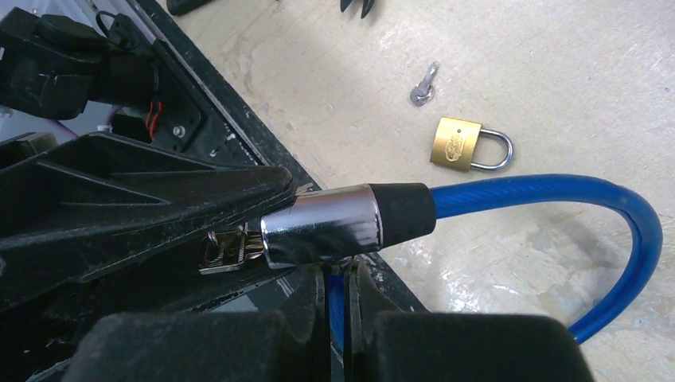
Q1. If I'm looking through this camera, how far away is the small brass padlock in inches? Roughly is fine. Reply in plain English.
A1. About 10 in.

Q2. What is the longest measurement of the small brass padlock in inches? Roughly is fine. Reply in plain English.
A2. Looks like 2 in.

